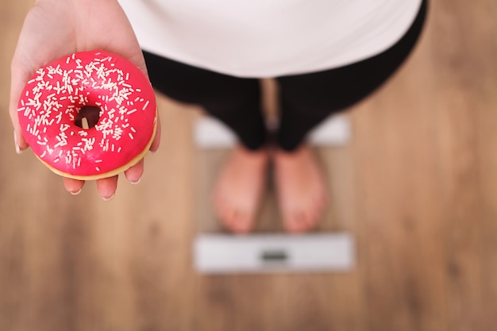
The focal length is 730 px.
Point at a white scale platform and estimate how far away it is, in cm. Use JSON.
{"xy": [273, 244], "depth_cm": 136.8}
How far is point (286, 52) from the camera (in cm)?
87.2
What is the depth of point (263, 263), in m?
1.360
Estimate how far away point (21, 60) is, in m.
0.880
